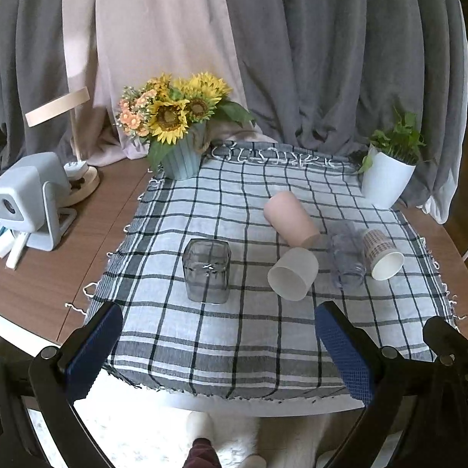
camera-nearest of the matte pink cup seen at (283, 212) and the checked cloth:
the checked cloth
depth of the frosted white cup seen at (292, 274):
31.7 centimetres
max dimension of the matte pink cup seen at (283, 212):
11.4 centimetres
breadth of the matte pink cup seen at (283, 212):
6.5 centimetres
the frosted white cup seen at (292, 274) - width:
8.3 centimetres
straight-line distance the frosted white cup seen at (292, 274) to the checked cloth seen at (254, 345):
11.3 centimetres
